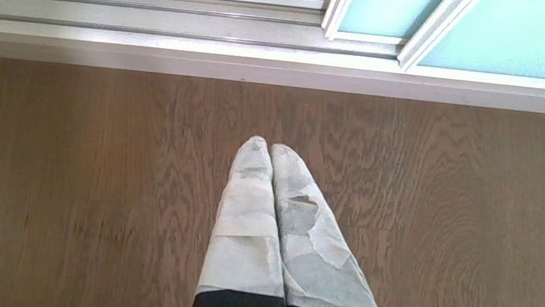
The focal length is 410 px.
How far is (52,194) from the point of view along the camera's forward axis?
58.3 cm

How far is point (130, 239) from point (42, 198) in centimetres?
14.6

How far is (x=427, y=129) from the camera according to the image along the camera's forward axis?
679mm

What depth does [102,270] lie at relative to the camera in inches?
22.29

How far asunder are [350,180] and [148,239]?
0.313 m

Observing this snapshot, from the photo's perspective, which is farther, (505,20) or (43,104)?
(43,104)

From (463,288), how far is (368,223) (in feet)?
0.544

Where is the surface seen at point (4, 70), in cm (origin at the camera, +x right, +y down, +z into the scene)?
(-42.2, -13.1, 61.8)

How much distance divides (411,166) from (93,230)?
489mm

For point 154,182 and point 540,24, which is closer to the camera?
point 540,24

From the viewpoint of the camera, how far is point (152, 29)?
0.596 m

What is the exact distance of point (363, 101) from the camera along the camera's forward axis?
67.7 cm

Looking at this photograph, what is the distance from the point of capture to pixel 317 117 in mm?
662

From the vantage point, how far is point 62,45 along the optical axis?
1.953ft

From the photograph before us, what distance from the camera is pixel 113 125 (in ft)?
2.034

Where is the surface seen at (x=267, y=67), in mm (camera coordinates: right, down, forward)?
(-10, -126, 629)

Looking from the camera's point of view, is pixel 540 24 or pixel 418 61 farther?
pixel 418 61

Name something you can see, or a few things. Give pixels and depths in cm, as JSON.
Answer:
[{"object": "wood floor", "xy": [9, 201], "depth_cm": 57.2}]
